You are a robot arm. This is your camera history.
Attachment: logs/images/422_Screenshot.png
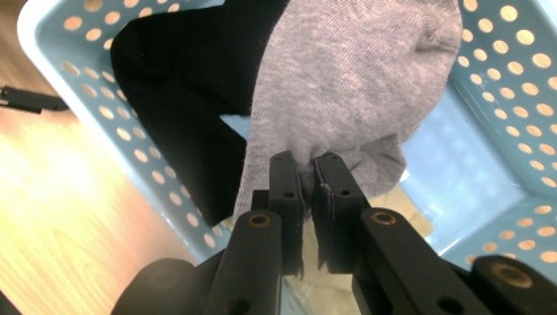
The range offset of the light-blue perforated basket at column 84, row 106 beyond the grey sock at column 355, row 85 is 3 centimetres.
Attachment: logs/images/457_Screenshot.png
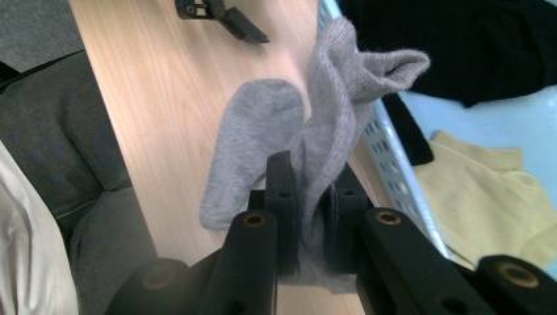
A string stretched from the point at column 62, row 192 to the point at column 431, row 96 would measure 41 centimetres.
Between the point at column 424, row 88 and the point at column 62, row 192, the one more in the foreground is the point at column 424, row 88.
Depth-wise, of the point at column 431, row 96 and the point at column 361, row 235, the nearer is the point at column 361, row 235.
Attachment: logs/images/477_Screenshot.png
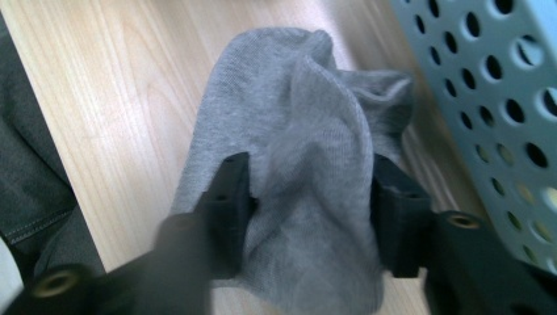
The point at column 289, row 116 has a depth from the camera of 13 centimetres.
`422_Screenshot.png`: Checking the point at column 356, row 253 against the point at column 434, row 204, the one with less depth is the point at column 356, row 253.
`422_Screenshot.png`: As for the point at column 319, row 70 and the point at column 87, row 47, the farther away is the point at column 87, row 47.
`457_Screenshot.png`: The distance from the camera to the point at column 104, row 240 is 34 centimetres.
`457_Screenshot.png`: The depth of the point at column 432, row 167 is 23 centimetres.
